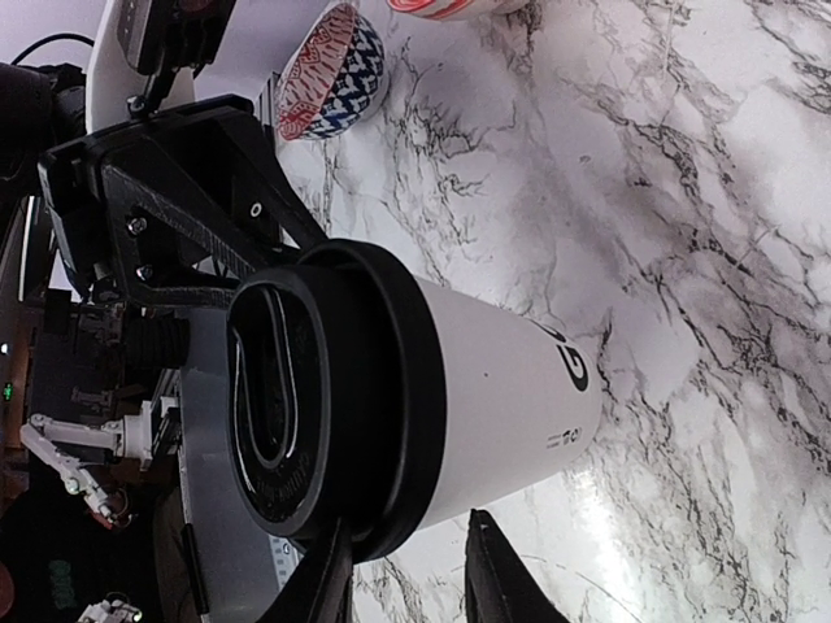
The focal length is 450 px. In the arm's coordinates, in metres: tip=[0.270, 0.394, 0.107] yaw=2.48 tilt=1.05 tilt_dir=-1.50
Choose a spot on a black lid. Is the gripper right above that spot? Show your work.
Black lid: at (339, 396)
Going straight down, the gripper lands at: (410, 535)
Error right in the image ≈ 0.006 m, ignoring height (the point only appears left of the landing spot because of the viewpoint)
Error up in the image ≈ 0.031 m
Image right, in the arm's axes = (cos(yaw), sin(yaw)) = (cos(2.48), sin(2.48)) = (-0.789, 0.614)
Image up, in the arm's axes = (-sin(yaw), cos(yaw)) = (-0.614, -0.789)
Move = error right * image right + error up * image up = 0.006 * (-0.789, 0.614) + 0.031 * (-0.614, -0.789) = (-0.024, -0.021) m
Target = tip + move = (0.270, 0.394) + (-0.024, -0.021) = (0.246, 0.373) m
Length of the move = sqrt((-0.024)^2 + (-0.021)^2) = 0.032 m
Lined up (within 0.02 m)? 0.032 >= 0.02, so no
